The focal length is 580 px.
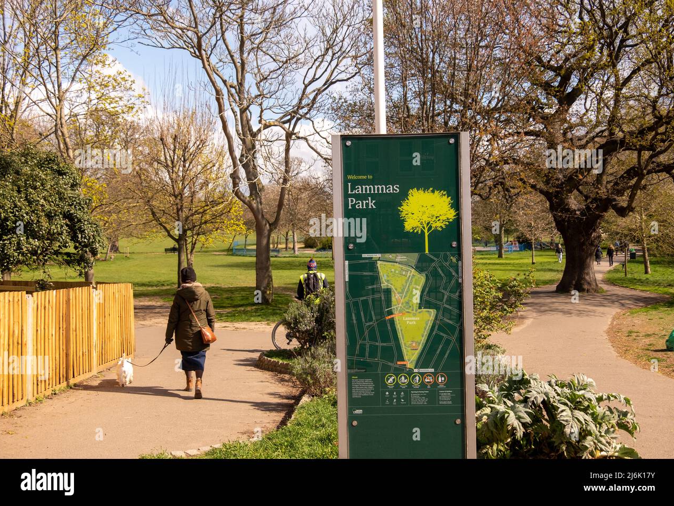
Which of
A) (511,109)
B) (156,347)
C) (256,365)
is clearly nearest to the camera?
(256,365)

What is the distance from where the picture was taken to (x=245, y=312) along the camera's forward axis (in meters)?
22.0

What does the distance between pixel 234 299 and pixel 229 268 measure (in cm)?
2567

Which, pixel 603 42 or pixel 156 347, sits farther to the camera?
pixel 603 42

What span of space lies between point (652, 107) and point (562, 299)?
776cm

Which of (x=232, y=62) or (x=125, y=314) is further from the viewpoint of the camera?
(x=232, y=62)

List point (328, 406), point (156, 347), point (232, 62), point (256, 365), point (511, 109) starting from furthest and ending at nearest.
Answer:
point (232, 62)
point (511, 109)
point (156, 347)
point (256, 365)
point (328, 406)

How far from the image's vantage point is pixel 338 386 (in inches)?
186

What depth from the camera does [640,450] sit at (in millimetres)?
6156

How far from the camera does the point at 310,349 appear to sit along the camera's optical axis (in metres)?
10.8

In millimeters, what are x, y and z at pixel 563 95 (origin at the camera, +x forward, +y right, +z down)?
(21379, 8368, -5817)

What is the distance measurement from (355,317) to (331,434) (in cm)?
248

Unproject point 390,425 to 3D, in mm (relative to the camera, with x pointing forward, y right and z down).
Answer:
(4703, 438, 1404)

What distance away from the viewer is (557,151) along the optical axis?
2033cm

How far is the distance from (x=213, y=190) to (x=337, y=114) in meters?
6.85

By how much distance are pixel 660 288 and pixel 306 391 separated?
80.3ft

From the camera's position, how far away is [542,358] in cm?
1198

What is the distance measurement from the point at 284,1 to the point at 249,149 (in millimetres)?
5631

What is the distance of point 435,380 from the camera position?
15.5ft

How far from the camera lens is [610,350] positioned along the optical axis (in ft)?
42.9

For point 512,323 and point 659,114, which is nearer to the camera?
point 512,323

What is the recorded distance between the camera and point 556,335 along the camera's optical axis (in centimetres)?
1518

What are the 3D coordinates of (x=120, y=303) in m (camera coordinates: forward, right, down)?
(11.84, -4.44, 1.02)
